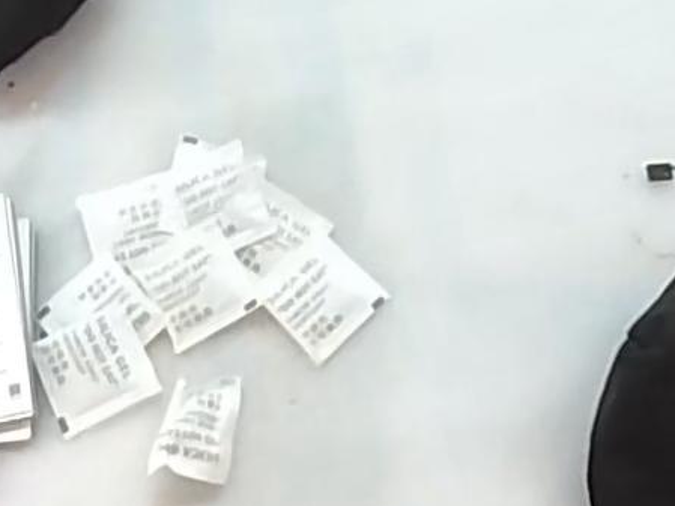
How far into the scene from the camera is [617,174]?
40.7 cm

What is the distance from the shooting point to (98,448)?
36.9cm

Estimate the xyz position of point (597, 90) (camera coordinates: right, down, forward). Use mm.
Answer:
(115, -72, 422)

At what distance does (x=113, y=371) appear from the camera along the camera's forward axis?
1.217 feet

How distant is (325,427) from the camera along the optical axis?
1.217 ft

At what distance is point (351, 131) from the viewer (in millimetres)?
412

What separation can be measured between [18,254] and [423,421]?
0.577ft

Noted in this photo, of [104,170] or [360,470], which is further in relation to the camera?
[104,170]

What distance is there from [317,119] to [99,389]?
147 mm

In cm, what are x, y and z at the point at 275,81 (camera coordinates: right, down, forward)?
(-2.7, -7.6, 41.9)

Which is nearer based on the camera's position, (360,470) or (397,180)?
(360,470)

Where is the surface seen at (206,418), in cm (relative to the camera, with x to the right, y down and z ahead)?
(-5.0, 6.4, 36.4)

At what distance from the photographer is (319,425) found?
37.1 cm

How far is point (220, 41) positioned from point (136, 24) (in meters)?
0.038

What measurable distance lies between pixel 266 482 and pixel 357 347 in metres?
0.063

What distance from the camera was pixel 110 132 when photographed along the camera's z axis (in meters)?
0.407

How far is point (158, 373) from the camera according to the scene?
1.229ft

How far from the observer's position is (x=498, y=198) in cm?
40.4

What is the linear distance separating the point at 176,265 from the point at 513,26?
0.188 meters

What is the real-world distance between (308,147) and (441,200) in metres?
0.061

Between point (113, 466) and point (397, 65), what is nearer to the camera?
point (113, 466)
